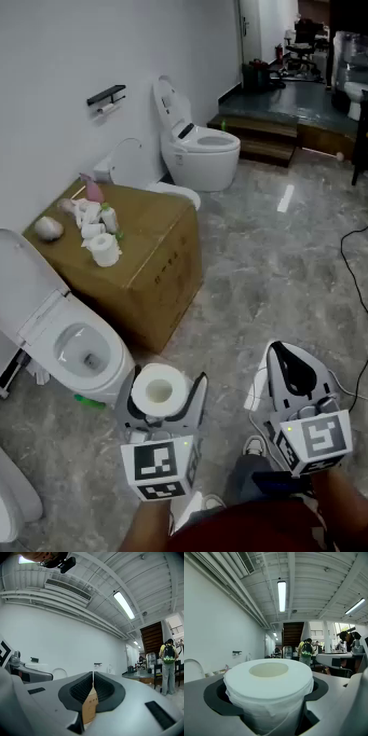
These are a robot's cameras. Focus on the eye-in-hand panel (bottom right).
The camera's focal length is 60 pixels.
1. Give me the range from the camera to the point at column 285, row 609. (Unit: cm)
about 221.0 cm
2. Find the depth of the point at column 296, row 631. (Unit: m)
about 4.184 m
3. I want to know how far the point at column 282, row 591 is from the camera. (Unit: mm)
about 1283 mm
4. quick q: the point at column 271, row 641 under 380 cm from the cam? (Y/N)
N
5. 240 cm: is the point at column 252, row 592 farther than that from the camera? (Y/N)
N
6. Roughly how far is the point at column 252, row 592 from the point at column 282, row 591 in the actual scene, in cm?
about 101.2 cm
